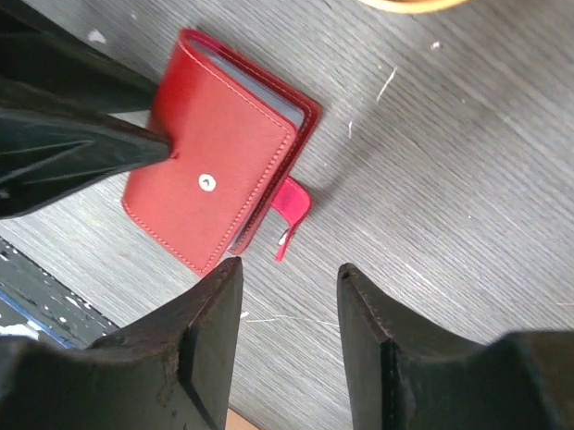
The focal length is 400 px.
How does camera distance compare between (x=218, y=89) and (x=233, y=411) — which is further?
(x=233, y=411)

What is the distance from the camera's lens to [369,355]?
0.274 ft

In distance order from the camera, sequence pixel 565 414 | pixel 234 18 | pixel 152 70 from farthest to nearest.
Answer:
pixel 152 70 → pixel 234 18 → pixel 565 414

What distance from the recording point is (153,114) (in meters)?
0.204

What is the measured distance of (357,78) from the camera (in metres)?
0.182

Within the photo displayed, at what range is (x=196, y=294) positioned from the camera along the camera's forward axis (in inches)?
4.26

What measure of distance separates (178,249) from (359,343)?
0.152 m

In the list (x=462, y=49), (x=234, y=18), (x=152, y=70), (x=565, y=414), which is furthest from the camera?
(x=152, y=70)

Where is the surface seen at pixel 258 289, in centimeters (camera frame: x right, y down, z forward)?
(-1.8, 4.8, 25.5)

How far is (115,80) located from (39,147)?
0.051 m

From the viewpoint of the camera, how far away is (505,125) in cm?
17.1

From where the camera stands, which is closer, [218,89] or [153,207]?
[218,89]

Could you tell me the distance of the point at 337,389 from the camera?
0.891ft

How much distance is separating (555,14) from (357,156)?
9.5cm

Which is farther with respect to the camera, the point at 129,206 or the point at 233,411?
the point at 233,411

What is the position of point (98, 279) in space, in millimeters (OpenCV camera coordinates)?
(-140, 48, 299)

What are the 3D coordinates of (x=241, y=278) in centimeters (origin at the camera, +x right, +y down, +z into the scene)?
(-1.7, 2.4, 14.9)

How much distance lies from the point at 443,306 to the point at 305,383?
0.118m

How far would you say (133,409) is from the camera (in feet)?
0.183

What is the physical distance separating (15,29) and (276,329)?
0.210 metres

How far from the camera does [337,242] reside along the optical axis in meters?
0.222

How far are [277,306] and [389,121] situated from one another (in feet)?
0.445

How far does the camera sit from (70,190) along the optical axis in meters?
0.188
